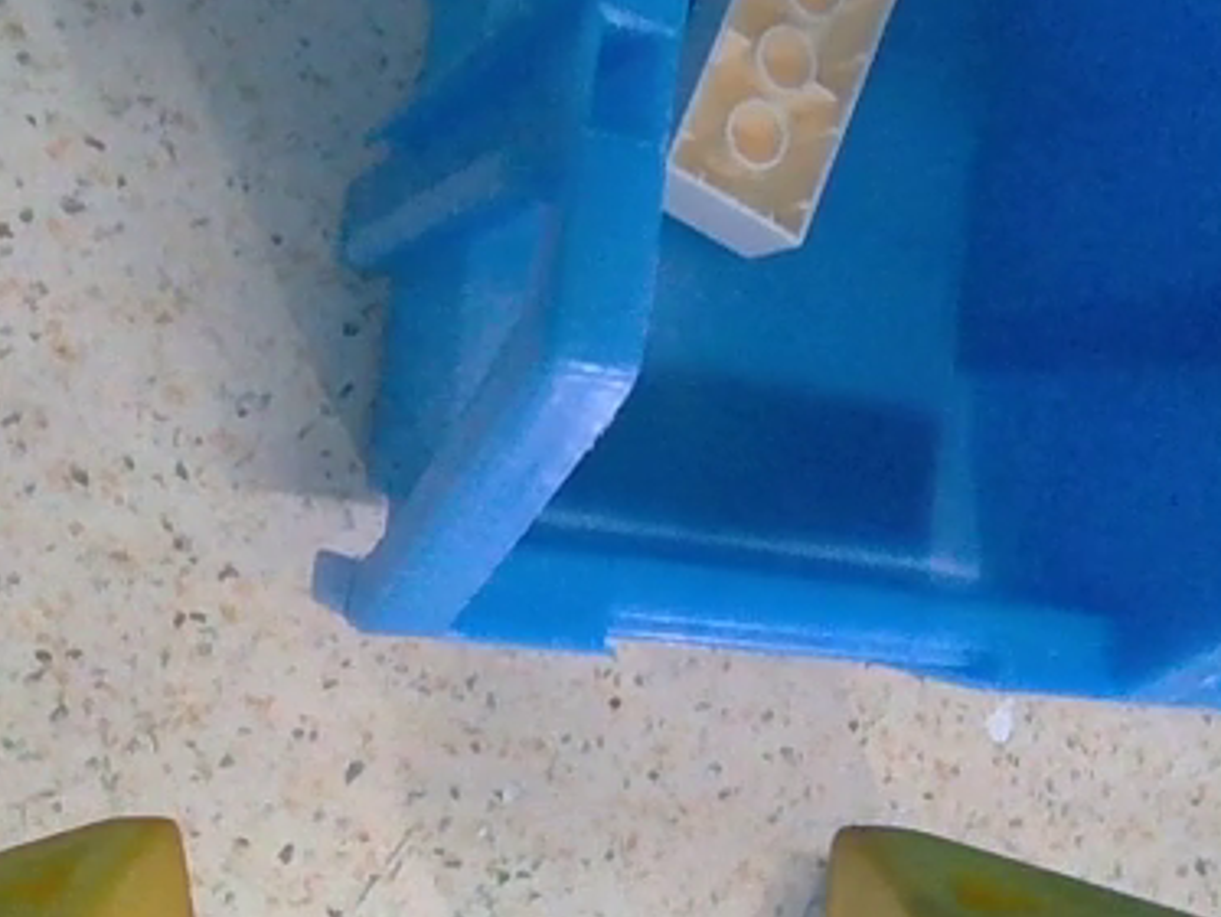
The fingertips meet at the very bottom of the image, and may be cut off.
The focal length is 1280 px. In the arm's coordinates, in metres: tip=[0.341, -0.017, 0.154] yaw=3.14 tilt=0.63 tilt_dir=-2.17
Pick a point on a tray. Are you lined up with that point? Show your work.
Tray: at (553, 298)
Spot straight below the gripper: (207, 648)
Gap right in the image ≈ 0.017 m
Gap up in the image ≈ 0.048 m
Image right, in the arm's axes = (cos(yaw), sin(yaw)) = (cos(3.14), sin(3.14)) = (-1.000, 0.002)
Image up, in the arm's axes = (-sin(yaw), cos(yaw)) = (-0.002, -1.000)
Move = gap right × image right + gap up × image up = 0.017 × (-1.000, 0.002) + 0.048 × (-0.002, -1.000) = (-0.017, -0.048) m
Target = tip + move = (0.341, -0.017) + (-0.017, -0.048) = (0.324, -0.065) m
Distance to move = √((-0.017)² + (-0.048)²) = 0.051 m
Lined up (within 0.02 m)? 0.051 ≥ 0.02, so no
